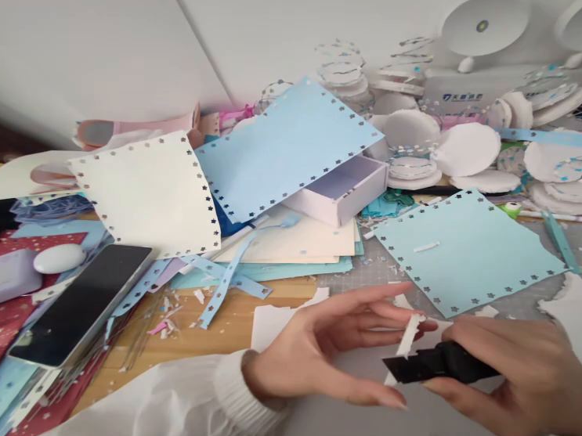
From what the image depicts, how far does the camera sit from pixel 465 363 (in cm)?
11.9

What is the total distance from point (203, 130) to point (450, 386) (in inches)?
19.98

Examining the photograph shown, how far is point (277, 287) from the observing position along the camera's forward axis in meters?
0.282

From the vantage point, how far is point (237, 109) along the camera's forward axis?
0.473 m

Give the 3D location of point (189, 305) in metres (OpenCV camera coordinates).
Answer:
(-0.109, 0.130, 0.293)

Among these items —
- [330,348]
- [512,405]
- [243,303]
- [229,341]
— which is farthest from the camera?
[243,303]

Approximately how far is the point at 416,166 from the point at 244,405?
0.332 metres

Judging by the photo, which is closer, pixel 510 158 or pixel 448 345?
pixel 448 345

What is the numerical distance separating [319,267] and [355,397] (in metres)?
0.166

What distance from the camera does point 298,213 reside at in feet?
1.089

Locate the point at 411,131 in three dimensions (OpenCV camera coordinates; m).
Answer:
(0.161, -0.153, 0.321)

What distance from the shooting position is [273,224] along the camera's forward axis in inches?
12.97

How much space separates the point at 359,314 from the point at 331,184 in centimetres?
22.5

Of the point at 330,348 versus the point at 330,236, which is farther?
the point at 330,236

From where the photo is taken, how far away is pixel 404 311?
0.169 m

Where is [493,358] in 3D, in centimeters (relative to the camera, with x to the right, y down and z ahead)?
(11.2, 10.5, 11.0)

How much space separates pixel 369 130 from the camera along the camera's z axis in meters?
0.266

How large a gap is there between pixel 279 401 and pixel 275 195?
0.825 ft

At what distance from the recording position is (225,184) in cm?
33.5

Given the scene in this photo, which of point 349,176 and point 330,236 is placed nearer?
point 330,236

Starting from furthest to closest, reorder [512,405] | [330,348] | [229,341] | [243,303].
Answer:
[243,303] → [229,341] → [330,348] → [512,405]

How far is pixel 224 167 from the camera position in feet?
1.136

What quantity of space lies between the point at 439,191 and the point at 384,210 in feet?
0.279
